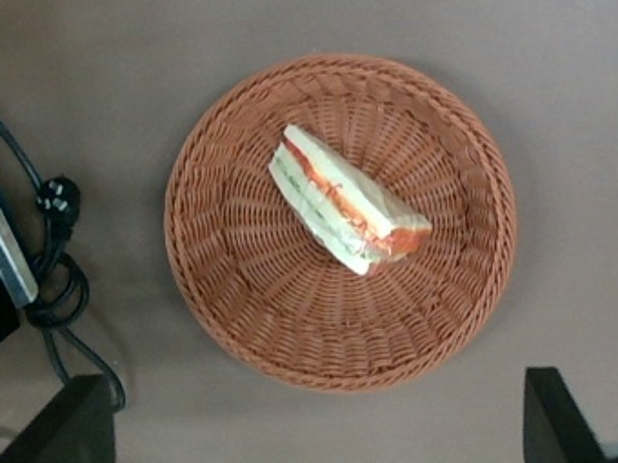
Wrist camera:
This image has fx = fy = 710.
Looking at the basket, how wide is it (mm)?
289 millimeters
From this vantage point, how far off is the basket (mm)?
641 millimeters
